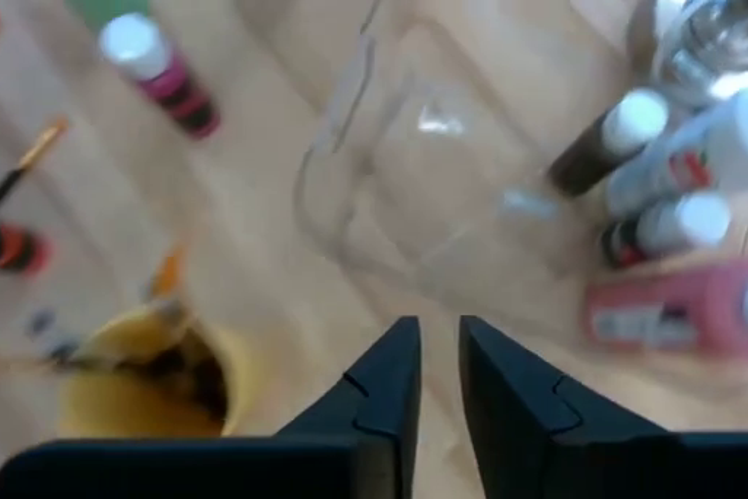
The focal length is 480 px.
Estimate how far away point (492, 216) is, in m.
0.348
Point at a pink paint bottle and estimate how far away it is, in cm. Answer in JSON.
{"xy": [136, 45], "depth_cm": 25.6}
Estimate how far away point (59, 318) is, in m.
0.321
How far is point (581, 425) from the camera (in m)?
0.061
